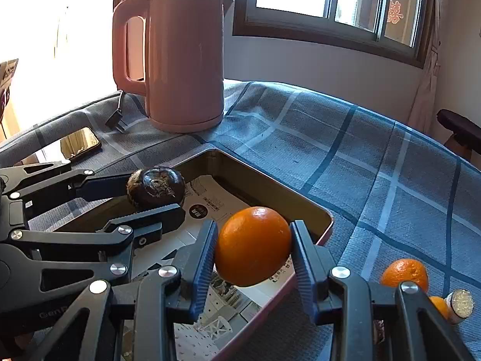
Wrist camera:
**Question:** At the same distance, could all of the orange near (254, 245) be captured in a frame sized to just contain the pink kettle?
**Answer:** yes

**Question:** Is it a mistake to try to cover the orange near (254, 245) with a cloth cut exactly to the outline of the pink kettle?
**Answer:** no

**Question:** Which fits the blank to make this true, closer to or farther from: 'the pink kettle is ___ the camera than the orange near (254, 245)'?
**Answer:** farther from

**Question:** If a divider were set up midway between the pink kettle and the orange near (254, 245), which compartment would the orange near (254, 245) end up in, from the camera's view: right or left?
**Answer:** right

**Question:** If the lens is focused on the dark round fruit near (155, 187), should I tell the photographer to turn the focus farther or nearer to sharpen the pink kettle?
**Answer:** farther

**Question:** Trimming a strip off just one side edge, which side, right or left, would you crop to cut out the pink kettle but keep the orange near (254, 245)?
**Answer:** left

